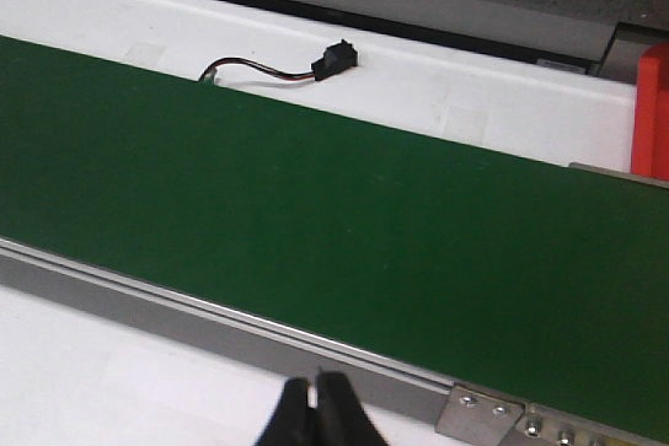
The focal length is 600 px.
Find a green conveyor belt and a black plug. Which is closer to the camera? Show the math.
Green conveyor belt: at (538, 281), depth: about 31.5 cm
Black plug: at (341, 57), depth: about 50.0 cm
Depths: 31.5 < 50.0
Closer to the camera: green conveyor belt
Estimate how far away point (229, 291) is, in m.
0.316
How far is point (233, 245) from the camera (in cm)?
33.2
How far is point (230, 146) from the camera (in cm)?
37.0
